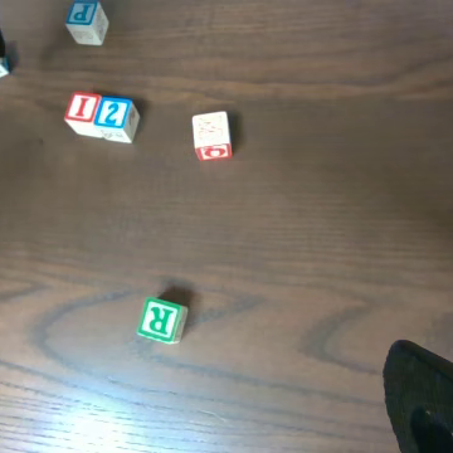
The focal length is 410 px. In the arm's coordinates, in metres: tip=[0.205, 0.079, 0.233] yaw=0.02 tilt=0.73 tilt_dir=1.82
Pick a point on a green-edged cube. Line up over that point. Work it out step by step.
Green-edged cube: pixel (162, 321)
Where the gripper would land: (241, 351)
Error right in the picture ~ -0.058 m
Error up in the picture ~ 0.022 m
Picture right, in the arm's axes = (cos(yaw), sin(yaw)) = (cos(0.02), sin(0.02)) = (1.000, 0.020)
Picture up, in the arm's axes = (-sin(yaw), cos(yaw)) = (-0.020, 1.000)
Move = error right * picture right + error up * picture up = -0.058 * (1.000, 0.020) + 0.022 * (-0.020, 1.000) = (-0.058, 0.021) m
Target = tip + move = (0.205, 0.079) + (-0.058, 0.021) = (0.147, 0.100) m
Distance to move = sqrt((-0.058)**2 + 0.021**2) = 0.062 m
Lined up before moving (within 0.02 m)? 0.062 >= 0.02, so no
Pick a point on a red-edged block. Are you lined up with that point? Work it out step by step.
Red-edged block: pixel (84, 102)
Where the gripper would land: (241, 351)
Error right in the picture ~ -0.134 m
Error up in the picture ~ 0.219 m
Picture right, in the arm's axes = (cos(yaw), sin(yaw)) = (cos(0.02), sin(0.02)) = (1.000, 0.020)
Picture up, in the arm's axes = (-sin(yaw), cos(yaw)) = (-0.020, 1.000)
Move = error right * picture right + error up * picture up = -0.134 * (1.000, 0.020) + 0.219 * (-0.020, 1.000) = (-0.138, 0.216) m
Target = tip + move = (0.205, 0.079) + (-0.138, 0.216) = (0.067, 0.295) m
Distance to move = sqrt((-0.138)**2 + 0.216**2) = 0.256 m
Lined up (within 0.02 m)? 0.256 >= 0.02, so no
